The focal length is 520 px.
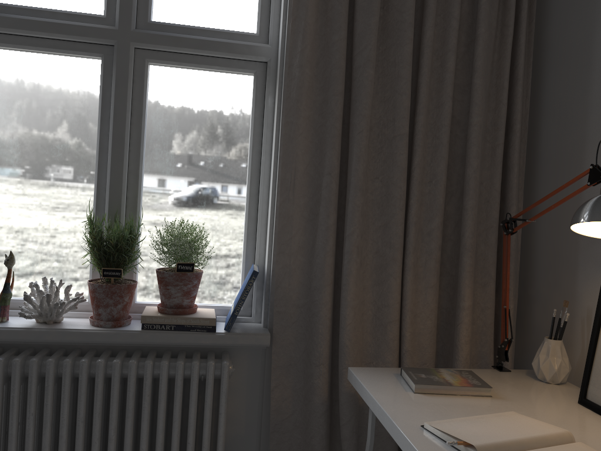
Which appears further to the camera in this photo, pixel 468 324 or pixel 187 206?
pixel 187 206

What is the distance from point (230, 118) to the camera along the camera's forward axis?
1.87 metres

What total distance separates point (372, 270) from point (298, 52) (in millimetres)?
748

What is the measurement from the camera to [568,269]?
1620 mm

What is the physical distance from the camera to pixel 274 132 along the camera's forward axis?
180 centimetres

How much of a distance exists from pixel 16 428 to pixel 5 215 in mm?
687

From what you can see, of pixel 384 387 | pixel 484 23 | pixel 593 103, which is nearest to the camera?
pixel 384 387

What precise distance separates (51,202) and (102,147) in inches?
10.1

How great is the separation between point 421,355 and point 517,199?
24.3 inches

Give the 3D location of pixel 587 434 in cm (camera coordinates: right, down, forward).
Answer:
(64, 47, 115)

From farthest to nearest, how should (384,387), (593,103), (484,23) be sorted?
(484,23), (593,103), (384,387)

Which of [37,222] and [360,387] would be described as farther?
[37,222]

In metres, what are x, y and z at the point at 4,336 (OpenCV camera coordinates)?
(-0.89, 0.34, 1.57)

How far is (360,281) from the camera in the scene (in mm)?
1695

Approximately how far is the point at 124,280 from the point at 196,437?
1.93 feet

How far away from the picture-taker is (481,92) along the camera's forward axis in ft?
5.65

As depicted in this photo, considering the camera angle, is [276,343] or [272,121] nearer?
[276,343]

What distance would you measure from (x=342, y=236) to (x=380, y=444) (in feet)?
2.27

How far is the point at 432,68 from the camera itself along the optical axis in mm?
1769

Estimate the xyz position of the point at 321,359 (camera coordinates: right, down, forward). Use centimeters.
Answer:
(7, 44, 168)

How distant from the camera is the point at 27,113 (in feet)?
5.77

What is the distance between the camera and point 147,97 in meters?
1.81

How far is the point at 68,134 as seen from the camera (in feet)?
5.84
